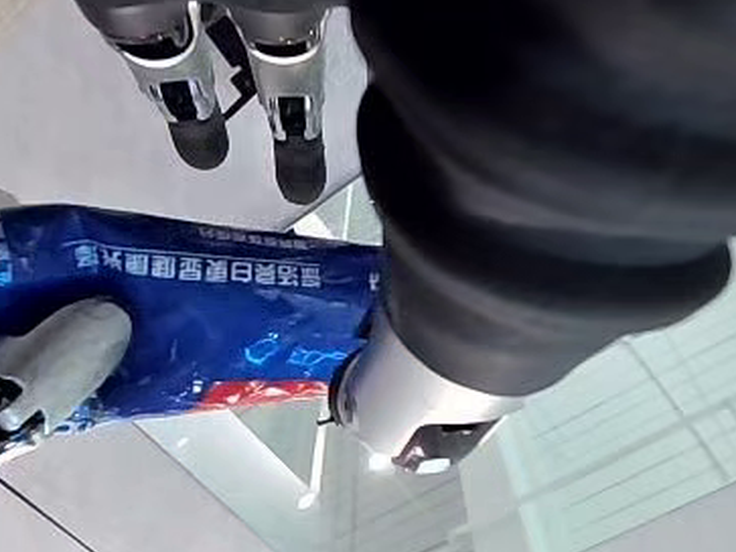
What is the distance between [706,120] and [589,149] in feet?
0.034

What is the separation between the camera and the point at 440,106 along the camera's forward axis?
0.202ft

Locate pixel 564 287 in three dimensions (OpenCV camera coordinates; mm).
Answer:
(22, 1, 69)

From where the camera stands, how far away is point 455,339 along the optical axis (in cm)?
8.6

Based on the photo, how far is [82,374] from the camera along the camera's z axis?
14.2cm

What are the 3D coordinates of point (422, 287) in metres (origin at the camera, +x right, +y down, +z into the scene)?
(0.007, 0.002, 0.081)

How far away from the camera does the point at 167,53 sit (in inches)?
5.70

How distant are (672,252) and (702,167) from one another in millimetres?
13

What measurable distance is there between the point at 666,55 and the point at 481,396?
62 mm

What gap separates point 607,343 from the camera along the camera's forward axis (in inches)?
3.20

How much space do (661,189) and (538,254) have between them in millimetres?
14

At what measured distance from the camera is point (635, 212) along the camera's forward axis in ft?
0.211

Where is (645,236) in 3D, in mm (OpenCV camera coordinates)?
(31, -4, 67)

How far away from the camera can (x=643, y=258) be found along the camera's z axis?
0.069m

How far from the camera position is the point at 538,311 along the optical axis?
72 mm

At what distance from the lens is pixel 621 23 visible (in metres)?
0.052

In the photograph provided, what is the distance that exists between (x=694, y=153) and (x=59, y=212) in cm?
14.3
